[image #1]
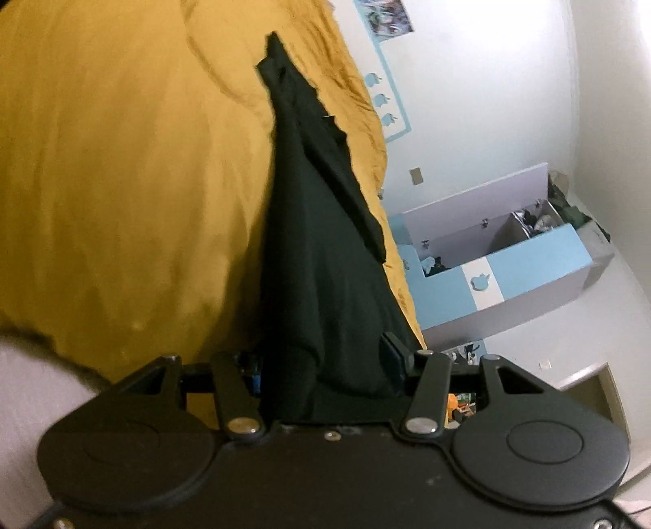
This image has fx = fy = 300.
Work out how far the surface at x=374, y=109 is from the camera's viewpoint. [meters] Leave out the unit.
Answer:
1.8
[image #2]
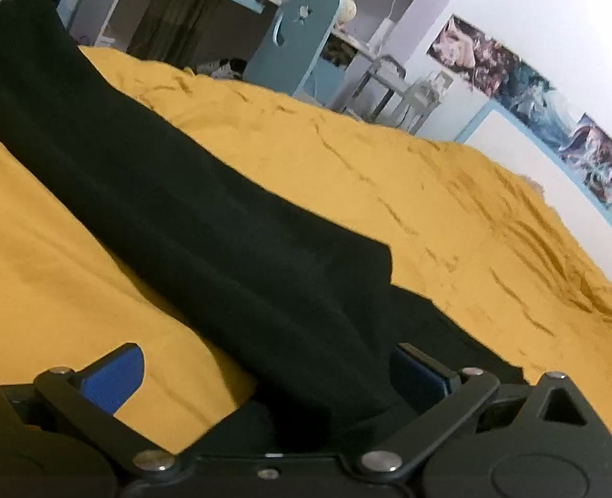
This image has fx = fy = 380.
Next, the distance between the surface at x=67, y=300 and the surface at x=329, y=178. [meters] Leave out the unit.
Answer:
0.4
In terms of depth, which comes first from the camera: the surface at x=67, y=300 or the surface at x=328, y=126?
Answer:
surface at x=67, y=300
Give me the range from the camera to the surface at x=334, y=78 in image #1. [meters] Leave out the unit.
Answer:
1.5
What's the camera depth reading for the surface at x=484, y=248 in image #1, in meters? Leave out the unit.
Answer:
2.5
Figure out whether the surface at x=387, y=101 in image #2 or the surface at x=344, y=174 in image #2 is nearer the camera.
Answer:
surface at x=344, y=174 in image #2
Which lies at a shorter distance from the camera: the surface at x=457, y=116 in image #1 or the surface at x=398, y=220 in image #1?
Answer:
surface at x=457, y=116 in image #1
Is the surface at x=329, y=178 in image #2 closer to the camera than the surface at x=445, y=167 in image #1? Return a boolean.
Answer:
True
